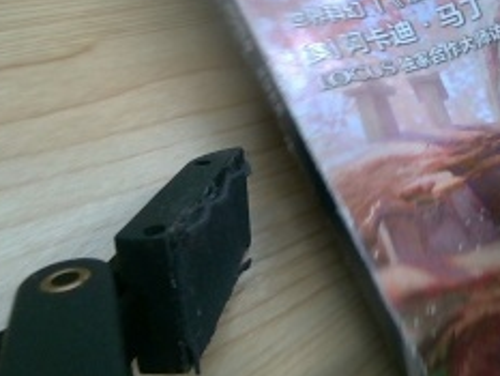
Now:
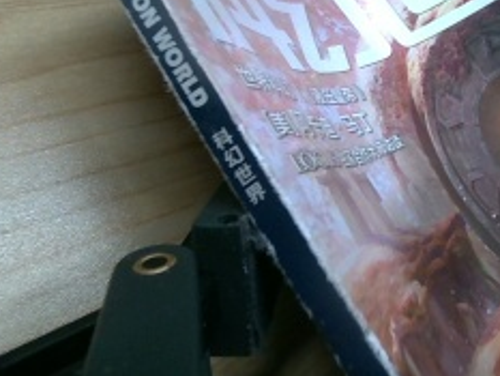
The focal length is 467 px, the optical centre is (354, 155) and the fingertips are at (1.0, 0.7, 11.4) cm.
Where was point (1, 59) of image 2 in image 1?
[96, 80]
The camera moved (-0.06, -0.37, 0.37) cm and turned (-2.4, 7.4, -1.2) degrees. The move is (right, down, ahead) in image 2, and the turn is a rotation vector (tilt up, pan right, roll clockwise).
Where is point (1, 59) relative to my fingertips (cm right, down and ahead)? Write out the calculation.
Match in image 1: (96, 80)
Lens distortion: small
Corrected for the turn = (96, 80) rotated by (2.4, -7.4, 1.2) degrees = (10, 46)
Shift in y = 46 − 59 = -13 px
Pixels from centre = 46 − 155 = -109 px
Depth = (focal length × move down − pixels from centre × move ahead) / shift = (467 × (-0.37) − (-109) × 0.37) / (-13) = (-172.79 − (-40.33)) / (-13) = -132.46 / (-13) = 10.2 cm
Right of the camera = (x − centre x) × depth / focal length = (1 − 354) × 10.2 / 467 = -7.7 cm
Down from the camera = (y − centre y) × depth / focal length = (59 − 155) × 10.2 / 467 = -2.1 cm
Offset = (right, down, depth) − fingertips = (-7.7, -2.1, 10.2) − (1.0, 0.7, 11.4) = (-8.7, -2.8, -1.2) cm
If I closed now, would that point be between the fingertips? no
